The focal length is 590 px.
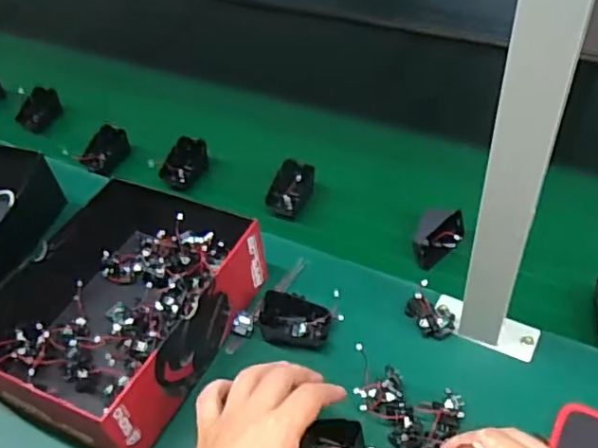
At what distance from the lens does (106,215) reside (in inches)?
25.66

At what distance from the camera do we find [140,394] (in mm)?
486

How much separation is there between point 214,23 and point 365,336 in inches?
27.87

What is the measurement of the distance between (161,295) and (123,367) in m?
0.08

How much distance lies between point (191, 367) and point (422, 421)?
0.693 ft

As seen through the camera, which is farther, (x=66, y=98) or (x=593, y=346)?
(x=66, y=98)

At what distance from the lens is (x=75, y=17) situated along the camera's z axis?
1.36 m

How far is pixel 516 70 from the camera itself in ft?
1.20

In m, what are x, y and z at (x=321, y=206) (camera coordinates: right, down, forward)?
(0.027, -0.021, 0.711)

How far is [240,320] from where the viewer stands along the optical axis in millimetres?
596

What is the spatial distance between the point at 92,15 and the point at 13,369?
0.95 meters

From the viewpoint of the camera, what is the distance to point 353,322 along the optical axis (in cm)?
58.8

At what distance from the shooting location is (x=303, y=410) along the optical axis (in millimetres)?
418

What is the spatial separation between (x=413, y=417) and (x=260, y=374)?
146mm

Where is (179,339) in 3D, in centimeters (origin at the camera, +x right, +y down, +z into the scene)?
(-10.3, 10.0, 51.5)

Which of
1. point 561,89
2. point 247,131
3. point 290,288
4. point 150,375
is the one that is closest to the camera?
point 561,89

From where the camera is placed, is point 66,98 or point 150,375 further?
point 66,98

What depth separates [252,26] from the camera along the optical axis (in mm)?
1048

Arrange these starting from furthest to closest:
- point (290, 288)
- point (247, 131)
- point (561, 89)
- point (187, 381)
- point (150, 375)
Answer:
point (247, 131)
point (290, 288)
point (187, 381)
point (150, 375)
point (561, 89)

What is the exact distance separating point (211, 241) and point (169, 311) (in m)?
0.08

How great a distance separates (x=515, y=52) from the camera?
0.36 metres

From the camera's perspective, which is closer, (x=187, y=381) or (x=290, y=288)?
(x=187, y=381)

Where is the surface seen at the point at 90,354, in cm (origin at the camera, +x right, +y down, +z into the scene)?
(-20.6, 12.9, 58.8)
